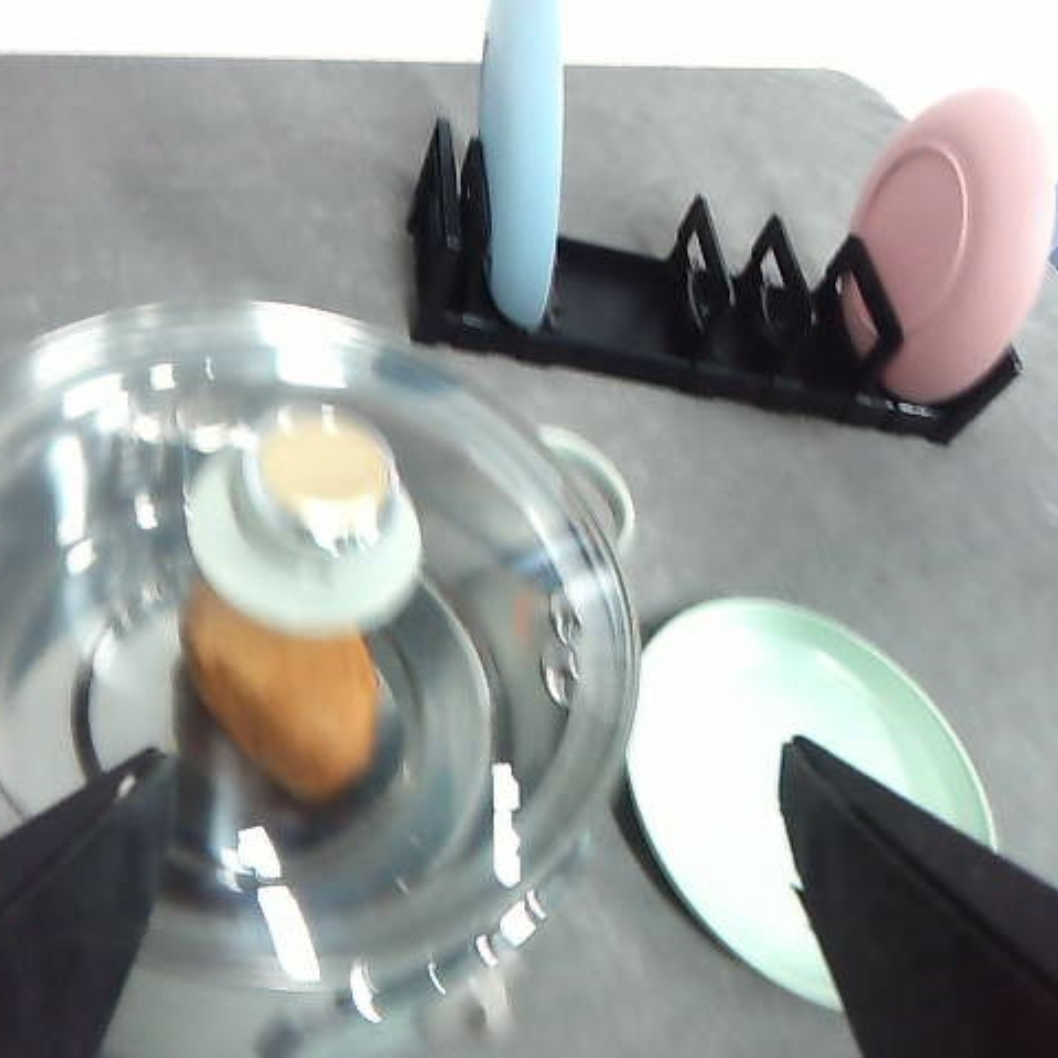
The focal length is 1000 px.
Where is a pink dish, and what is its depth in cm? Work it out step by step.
Pixel: (953, 243)
Edge pixels: (934, 105), (984, 376)
Span in the image = sqrt((984 - 934)**2 + (376 - 105)**2) = 276 px
Physical span ~ 17.5 cm
Depth = focal length * physical span / span in the image = 1000 * 17.5 / 276 = 63.4 cm
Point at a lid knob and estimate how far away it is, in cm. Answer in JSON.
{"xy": [300, 527], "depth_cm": 27.9}
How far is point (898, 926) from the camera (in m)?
0.096
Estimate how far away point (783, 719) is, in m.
0.541
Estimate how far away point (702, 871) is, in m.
0.470
